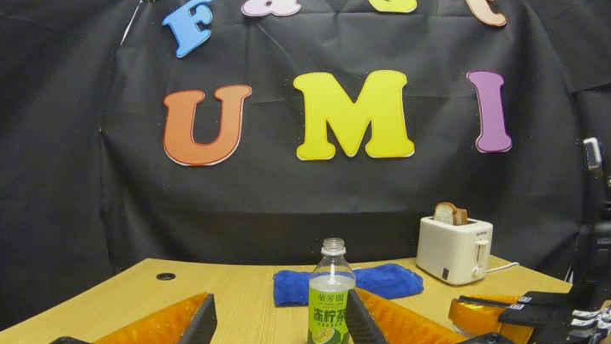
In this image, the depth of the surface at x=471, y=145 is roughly 67.8 cm.
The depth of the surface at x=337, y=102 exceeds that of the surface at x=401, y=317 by 60.6 cm.
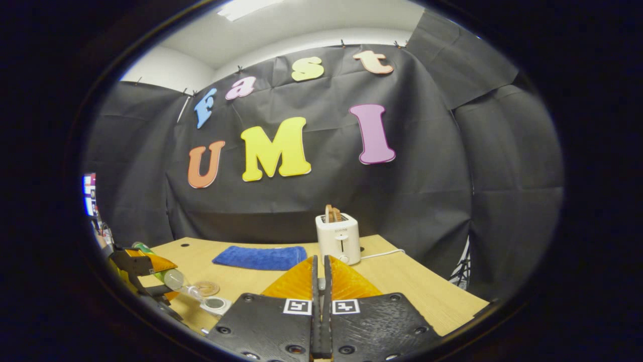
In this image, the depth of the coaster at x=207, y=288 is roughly 29.8 cm.
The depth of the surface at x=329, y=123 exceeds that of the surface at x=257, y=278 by 24.9 cm.
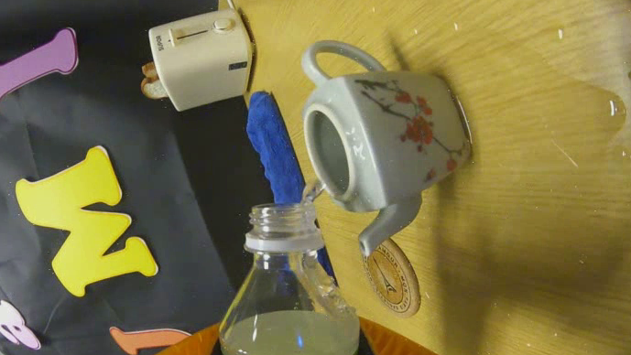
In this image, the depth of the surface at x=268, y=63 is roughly 35.1 cm.
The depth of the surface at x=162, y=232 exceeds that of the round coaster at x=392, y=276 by 29.0 cm.
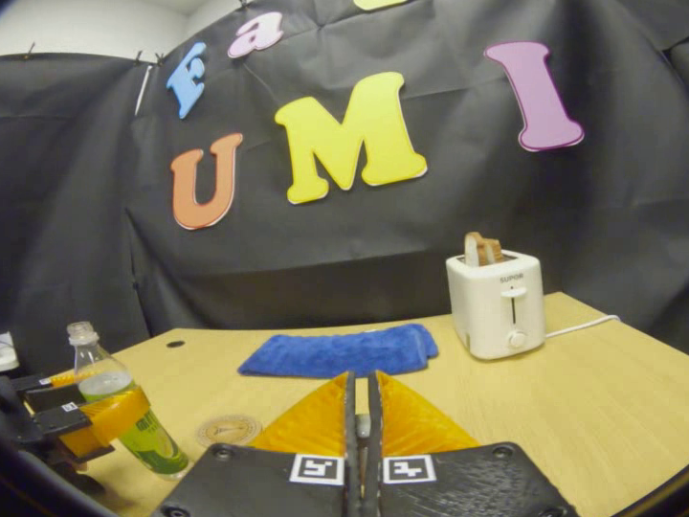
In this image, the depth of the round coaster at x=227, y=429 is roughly 33.5 cm.
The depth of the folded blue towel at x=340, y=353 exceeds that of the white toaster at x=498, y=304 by 16.4 cm.
